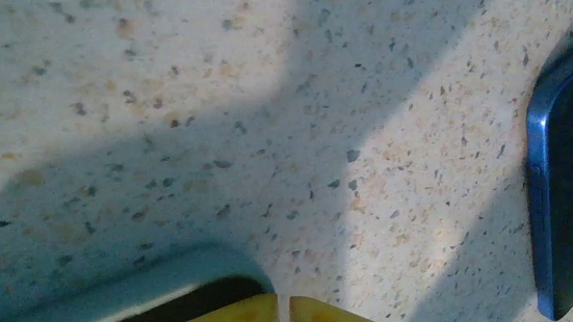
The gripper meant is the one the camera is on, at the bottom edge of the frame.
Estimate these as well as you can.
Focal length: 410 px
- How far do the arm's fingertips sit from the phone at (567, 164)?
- 134 millimeters
